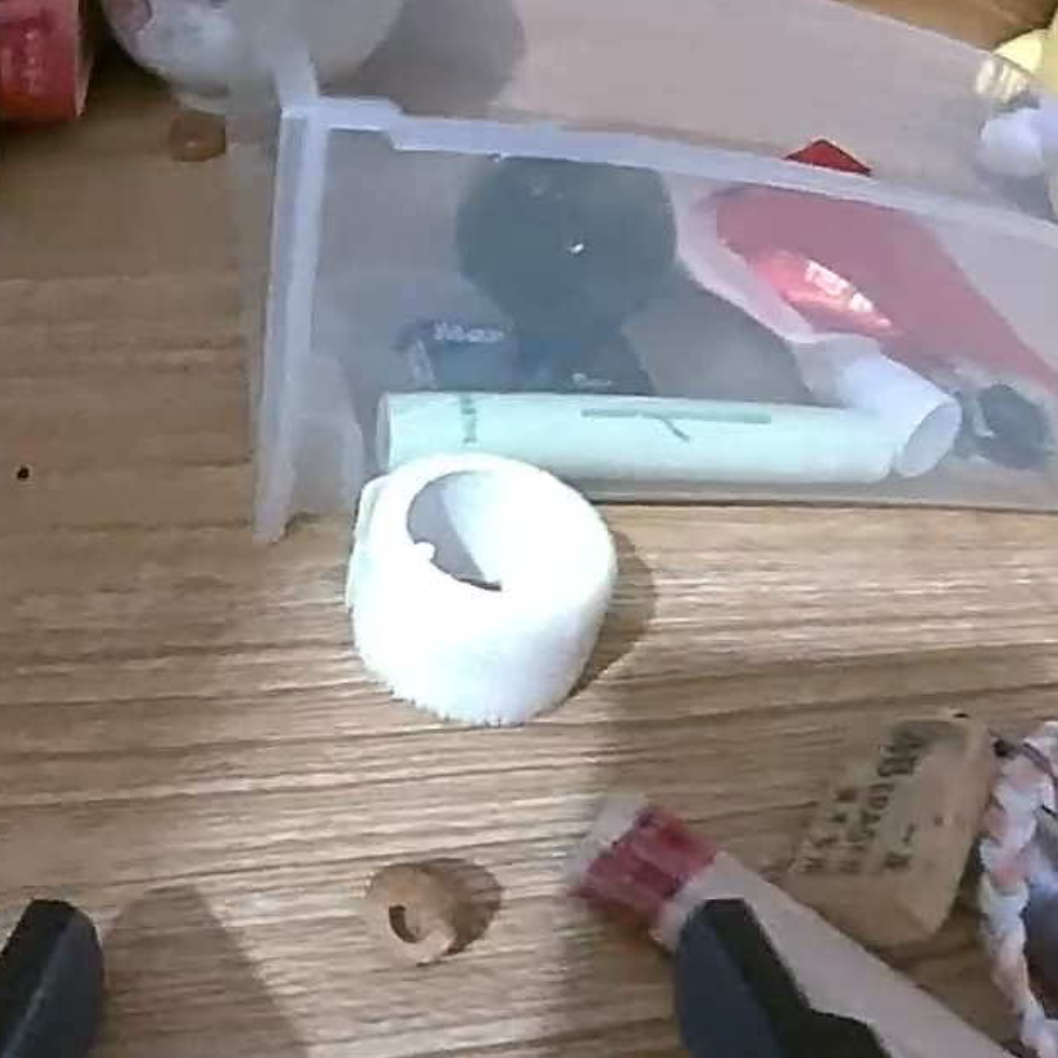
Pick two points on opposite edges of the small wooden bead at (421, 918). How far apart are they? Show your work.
Real span: about 1.4 cm
Edge pixels: (377, 874), (453, 951)
Span in the image = sqrt((453 - 377)^2 + (951 - 874)^2) = 108 px
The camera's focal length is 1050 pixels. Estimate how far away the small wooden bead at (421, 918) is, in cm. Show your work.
Distance = focal length * real span / span in the image = 1050 * 1.4 / 108 = 13.6 cm
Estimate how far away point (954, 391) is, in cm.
18.4
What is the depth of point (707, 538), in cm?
19.6
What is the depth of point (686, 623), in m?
0.181
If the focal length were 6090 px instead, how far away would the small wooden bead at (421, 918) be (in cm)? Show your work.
Distance = focal length * real span / span in the image = 6090 * 1.4 / 108 = 78.9 cm
